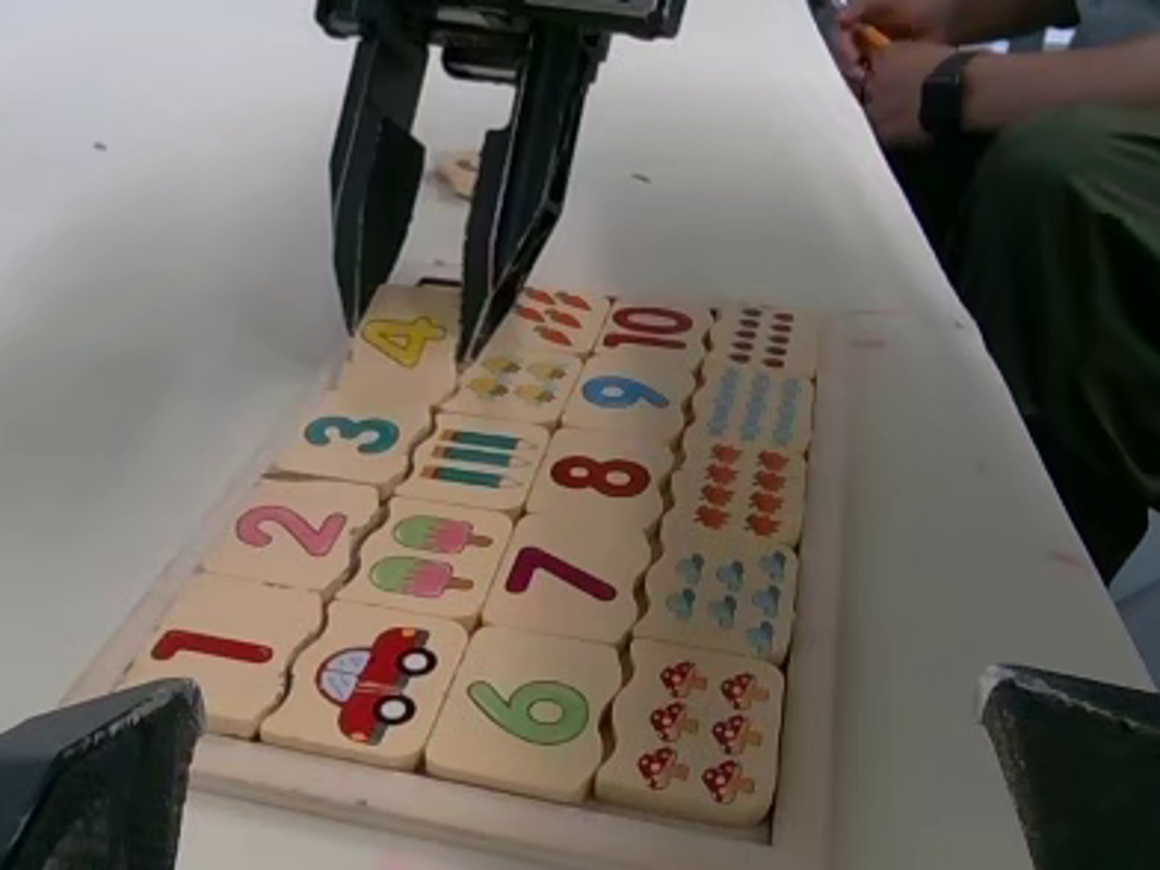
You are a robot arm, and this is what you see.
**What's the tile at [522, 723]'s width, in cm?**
2.7 centimeters.

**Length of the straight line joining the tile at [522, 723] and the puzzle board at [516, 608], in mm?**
30 millimeters.

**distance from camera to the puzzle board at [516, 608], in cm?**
22.2 centimeters.

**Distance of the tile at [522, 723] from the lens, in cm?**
19.9 centimeters.

